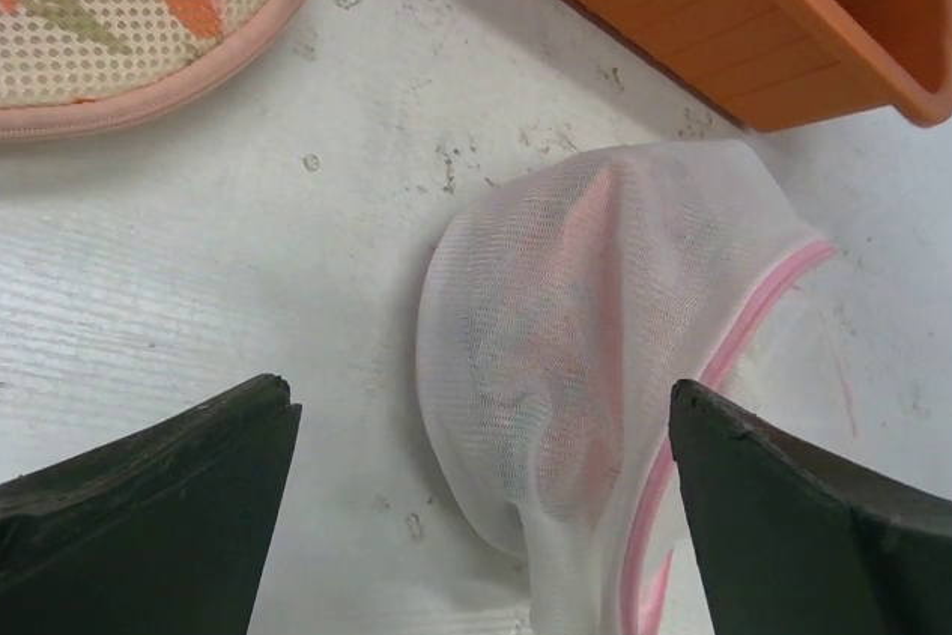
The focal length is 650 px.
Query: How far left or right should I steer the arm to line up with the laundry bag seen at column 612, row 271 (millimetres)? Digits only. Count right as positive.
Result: 41
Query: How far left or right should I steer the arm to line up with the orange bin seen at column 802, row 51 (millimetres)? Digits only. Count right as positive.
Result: 152
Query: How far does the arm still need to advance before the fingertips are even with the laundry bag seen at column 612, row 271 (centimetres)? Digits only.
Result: 6.6
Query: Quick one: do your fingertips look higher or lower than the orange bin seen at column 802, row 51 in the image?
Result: lower
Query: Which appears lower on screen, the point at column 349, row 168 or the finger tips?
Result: the finger tips
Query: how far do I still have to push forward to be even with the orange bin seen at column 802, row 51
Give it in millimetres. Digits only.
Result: 223
